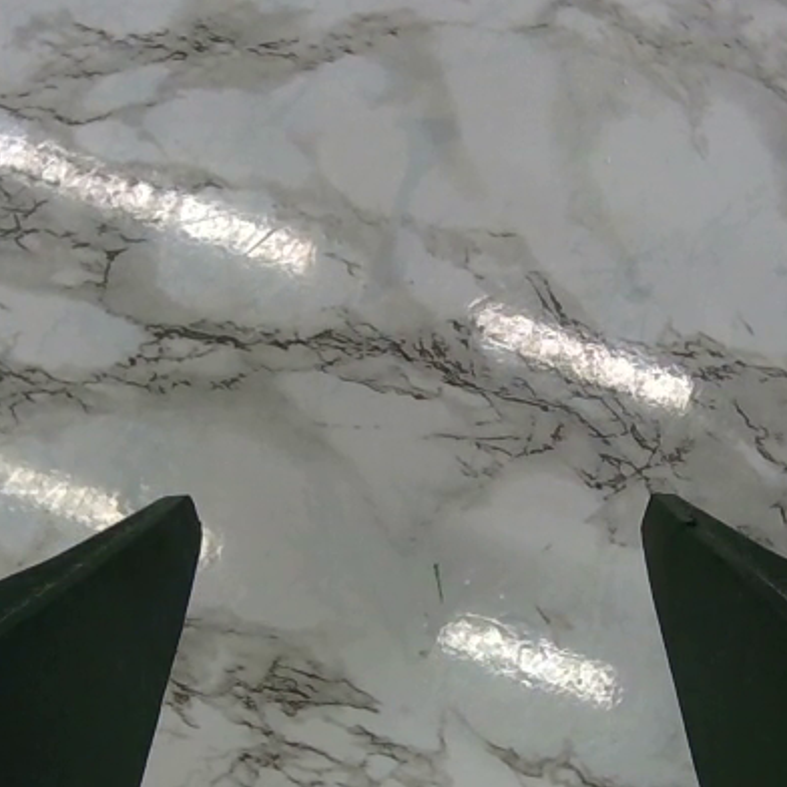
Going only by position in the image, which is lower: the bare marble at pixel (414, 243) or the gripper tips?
In the image, the gripper tips appear lower than the bare marble at pixel (414, 243).

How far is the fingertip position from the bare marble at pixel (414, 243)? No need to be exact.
Something like 13 centimetres.

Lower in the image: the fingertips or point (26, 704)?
Point (26, 704) is lower in the image.

